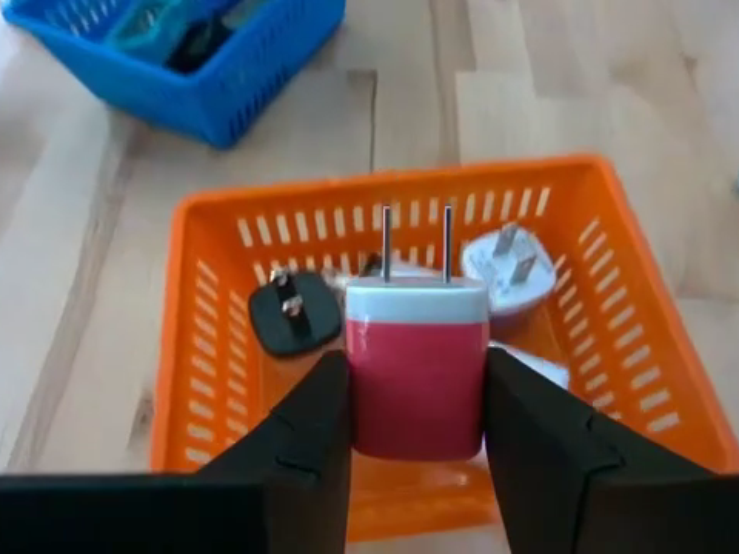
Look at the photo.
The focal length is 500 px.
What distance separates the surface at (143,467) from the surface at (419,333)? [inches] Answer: 5.6
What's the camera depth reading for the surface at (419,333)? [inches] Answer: 3.5
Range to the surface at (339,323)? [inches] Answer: 6.6
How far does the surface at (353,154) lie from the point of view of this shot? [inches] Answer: 9.9
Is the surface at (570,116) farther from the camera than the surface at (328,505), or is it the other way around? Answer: surface at (570,116)
